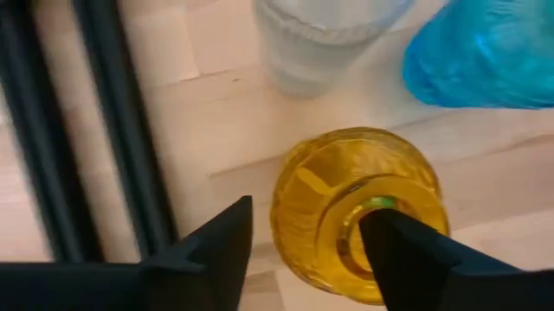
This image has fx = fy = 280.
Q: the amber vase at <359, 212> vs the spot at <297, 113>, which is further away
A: the spot at <297, 113>
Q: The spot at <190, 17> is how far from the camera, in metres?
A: roughly 0.187 m
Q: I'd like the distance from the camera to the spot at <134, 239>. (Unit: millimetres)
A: roughly 196 mm
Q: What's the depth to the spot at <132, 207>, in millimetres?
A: roughly 184 mm
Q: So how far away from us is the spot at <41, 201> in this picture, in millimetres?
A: roughly 177 mm
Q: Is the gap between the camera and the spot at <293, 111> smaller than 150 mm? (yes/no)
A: no
